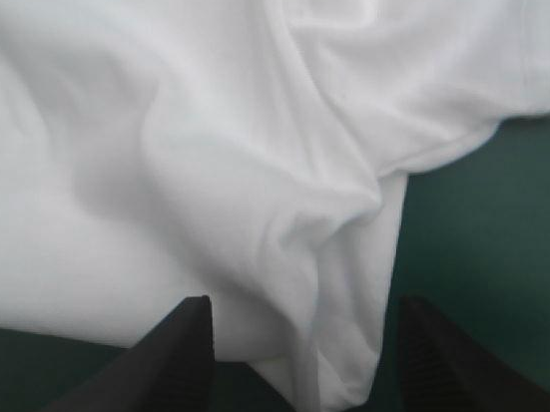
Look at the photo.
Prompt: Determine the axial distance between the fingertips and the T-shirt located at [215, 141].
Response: About 4.0 centimetres

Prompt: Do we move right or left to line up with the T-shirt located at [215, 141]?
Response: Left

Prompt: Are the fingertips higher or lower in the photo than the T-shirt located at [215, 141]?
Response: Lower

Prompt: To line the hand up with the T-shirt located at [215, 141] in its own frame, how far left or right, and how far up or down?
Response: Left 2.5 centimetres and up 3.9 centimetres

